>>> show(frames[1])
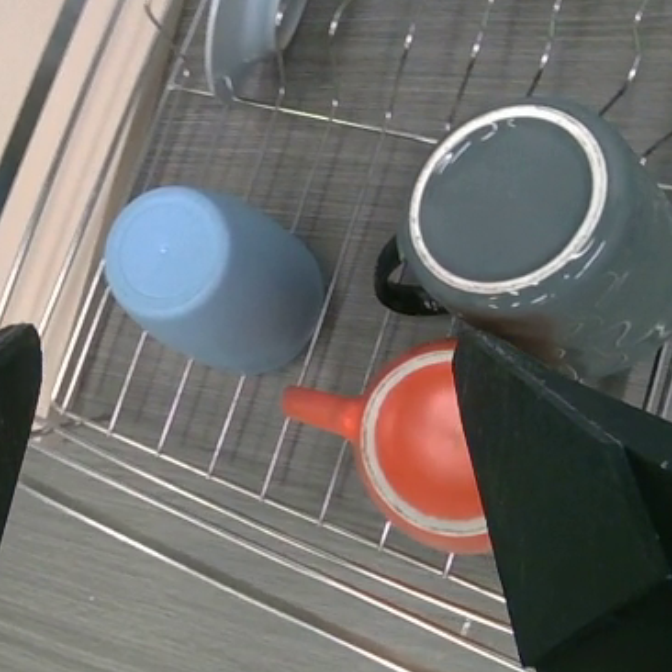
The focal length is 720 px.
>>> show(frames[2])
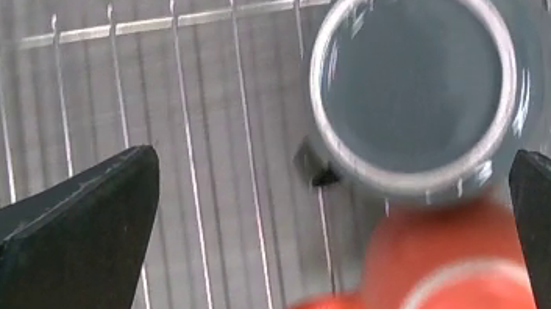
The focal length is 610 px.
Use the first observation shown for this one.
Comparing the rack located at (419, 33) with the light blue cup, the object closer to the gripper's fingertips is the light blue cup.
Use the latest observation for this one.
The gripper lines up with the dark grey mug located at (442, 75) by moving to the right.
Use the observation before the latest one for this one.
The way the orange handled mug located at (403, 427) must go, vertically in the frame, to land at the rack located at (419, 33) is up.
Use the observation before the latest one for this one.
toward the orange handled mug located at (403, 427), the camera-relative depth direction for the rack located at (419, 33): closer
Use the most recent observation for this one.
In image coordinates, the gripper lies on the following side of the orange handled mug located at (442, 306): left.
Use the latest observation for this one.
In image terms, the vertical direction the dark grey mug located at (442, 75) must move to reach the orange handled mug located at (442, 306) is down.
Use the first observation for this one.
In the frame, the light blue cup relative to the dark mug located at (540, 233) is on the left.
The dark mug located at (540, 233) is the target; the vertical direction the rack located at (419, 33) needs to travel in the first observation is down.
